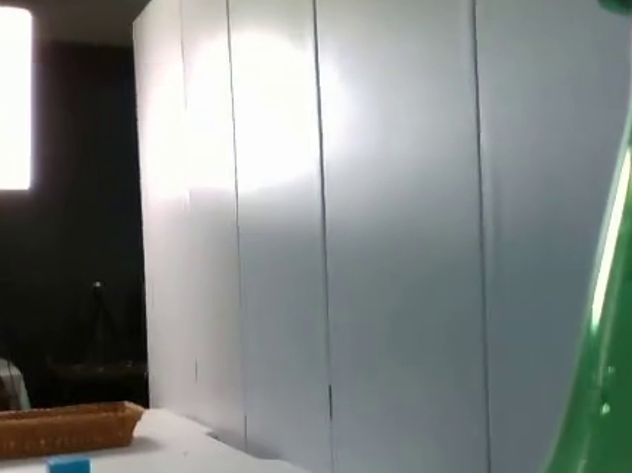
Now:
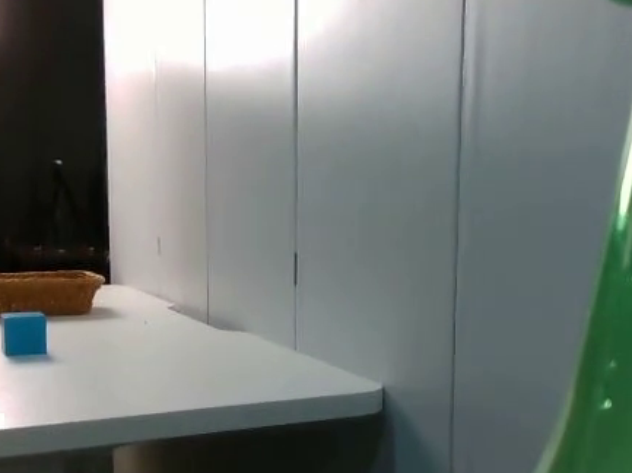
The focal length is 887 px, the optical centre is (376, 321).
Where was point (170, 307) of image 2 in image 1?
[208, 433]
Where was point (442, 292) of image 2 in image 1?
[473, 431]
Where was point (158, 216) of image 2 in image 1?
[194, 343]
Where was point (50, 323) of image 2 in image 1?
[93, 461]
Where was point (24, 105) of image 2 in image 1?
[64, 231]
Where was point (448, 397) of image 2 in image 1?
out of view
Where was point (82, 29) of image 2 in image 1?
[118, 157]
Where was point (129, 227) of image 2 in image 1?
[166, 352]
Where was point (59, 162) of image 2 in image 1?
[98, 284]
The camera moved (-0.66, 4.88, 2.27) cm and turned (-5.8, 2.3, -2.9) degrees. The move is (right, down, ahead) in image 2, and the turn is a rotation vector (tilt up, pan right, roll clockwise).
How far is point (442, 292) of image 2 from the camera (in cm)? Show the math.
Match in image 1: (473, 431)
Lens distortion: small
Without the rotation = (473, 431) rotated by (5.8, -2.3, 2.9) degrees = (433, 344)
Shift in y = 344 - 292 = 52 px
Pixels from centre = 344 - 321 = 23 px
Depth = (focal length * move down - pixels from centre * move ahead) / shift = (887 * 4.88 - 23 * 2.27) / 52 = (4328.56 - 52.21) / 52 = 4276.35 / 52 = 82.2 cm
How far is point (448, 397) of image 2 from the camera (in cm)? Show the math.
Match in image 1: out of view, so can't triangulate
Estimated depth ≈ 81.8 cm
